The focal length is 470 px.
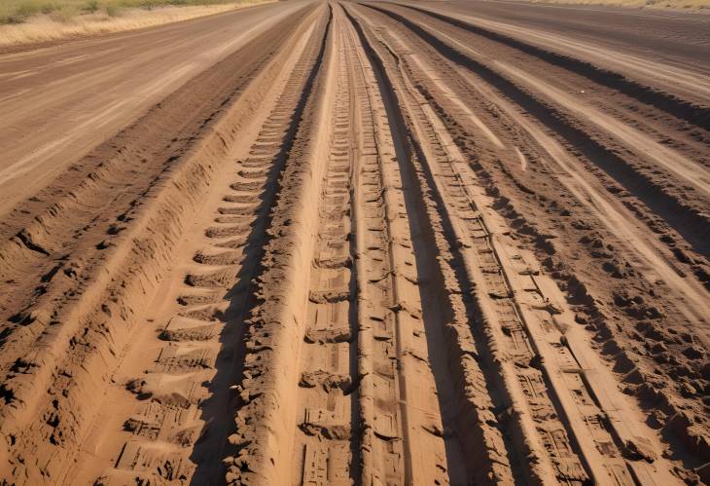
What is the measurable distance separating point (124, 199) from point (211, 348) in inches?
131

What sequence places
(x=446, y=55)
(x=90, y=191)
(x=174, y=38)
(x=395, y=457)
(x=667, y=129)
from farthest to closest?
(x=174, y=38) → (x=446, y=55) → (x=667, y=129) → (x=90, y=191) → (x=395, y=457)

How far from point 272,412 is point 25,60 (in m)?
18.1

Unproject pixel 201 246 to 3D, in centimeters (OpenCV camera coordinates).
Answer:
(-189, 5, 585)

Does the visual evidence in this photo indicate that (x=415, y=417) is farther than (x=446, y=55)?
No

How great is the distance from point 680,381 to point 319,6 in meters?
46.7

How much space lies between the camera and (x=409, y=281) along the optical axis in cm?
508

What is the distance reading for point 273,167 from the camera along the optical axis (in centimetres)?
803

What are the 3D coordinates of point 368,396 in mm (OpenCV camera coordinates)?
(102, 1195, 3680)

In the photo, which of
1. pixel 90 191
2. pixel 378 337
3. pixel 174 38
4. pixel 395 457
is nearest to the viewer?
pixel 395 457

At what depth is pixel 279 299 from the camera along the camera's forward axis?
4527 millimetres

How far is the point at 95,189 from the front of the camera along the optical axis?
692 cm

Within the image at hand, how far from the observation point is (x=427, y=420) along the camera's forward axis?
3594 mm

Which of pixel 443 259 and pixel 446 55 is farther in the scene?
pixel 446 55

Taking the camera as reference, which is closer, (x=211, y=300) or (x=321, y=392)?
(x=321, y=392)

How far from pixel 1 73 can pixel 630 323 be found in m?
17.3

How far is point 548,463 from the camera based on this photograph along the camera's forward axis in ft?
10.5

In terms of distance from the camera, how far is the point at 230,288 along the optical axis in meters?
5.02

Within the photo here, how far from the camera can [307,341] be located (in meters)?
4.34

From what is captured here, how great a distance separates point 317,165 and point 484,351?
4.61 metres

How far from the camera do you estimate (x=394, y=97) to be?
11406 millimetres

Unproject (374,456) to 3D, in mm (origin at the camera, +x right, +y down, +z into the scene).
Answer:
(138, 1477, 3281)

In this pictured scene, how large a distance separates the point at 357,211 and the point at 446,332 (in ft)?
8.35
